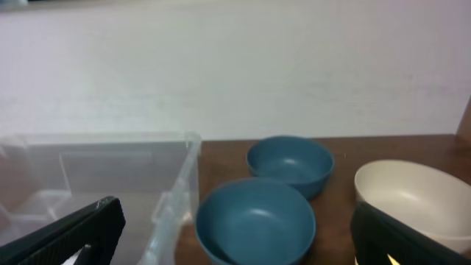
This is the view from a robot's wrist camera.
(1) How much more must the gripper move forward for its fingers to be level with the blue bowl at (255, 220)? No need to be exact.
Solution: 234 millimeters
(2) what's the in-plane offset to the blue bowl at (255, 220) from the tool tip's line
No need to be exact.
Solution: Right: 36 millimeters, down: 234 millimeters
